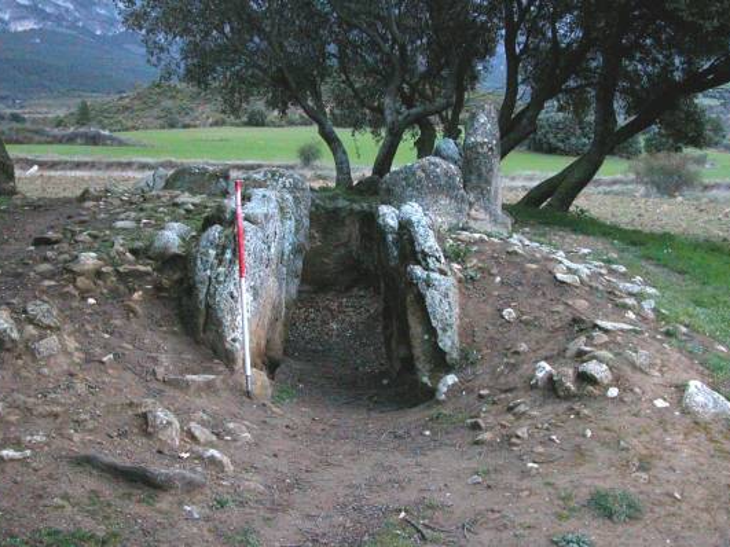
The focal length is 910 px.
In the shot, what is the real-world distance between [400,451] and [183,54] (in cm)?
1596

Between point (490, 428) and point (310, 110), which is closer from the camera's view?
point (490, 428)

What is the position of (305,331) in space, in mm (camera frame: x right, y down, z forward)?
(-1006, 994, 15449)

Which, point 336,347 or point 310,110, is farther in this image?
point 310,110

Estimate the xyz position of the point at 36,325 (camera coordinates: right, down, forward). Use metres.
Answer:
(-3.46, 0.54, 9.56)

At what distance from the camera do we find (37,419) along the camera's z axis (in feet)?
26.4

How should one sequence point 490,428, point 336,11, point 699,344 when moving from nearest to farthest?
point 490,428, point 699,344, point 336,11

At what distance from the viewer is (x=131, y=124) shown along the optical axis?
66.0 m

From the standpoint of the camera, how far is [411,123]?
23021 mm

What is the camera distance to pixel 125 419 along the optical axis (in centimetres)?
851

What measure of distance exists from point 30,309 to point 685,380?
718cm

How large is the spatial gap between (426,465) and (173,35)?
1604 cm

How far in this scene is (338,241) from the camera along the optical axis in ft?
55.7

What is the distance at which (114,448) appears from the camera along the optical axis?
26.1 ft

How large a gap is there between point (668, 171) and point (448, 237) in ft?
79.7

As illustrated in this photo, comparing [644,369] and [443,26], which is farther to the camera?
[443,26]

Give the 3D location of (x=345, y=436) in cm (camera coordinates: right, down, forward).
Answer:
(-22, 183, 1022)

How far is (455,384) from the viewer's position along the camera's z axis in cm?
1108

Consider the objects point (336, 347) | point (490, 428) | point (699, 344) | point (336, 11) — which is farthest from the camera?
point (336, 11)

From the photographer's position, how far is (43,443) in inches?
302

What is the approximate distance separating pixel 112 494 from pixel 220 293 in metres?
3.80

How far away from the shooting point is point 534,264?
44.7 feet

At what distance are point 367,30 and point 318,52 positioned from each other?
2.13 metres
